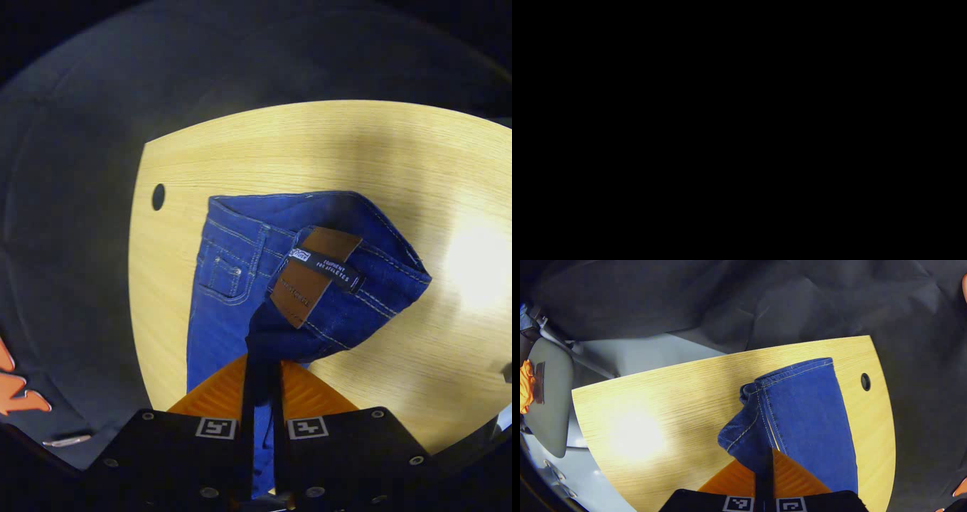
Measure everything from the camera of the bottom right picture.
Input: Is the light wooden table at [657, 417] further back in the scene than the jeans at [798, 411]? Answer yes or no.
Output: No.
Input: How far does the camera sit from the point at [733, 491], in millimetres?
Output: Approx. 81 millimetres.
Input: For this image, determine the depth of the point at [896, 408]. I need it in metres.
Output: Approx. 0.454 metres.
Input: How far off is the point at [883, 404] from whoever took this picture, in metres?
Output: Approx. 0.469 metres.
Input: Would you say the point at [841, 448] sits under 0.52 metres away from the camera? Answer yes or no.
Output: Yes.
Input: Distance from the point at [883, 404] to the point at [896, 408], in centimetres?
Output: Approx. 7.2 centimetres.
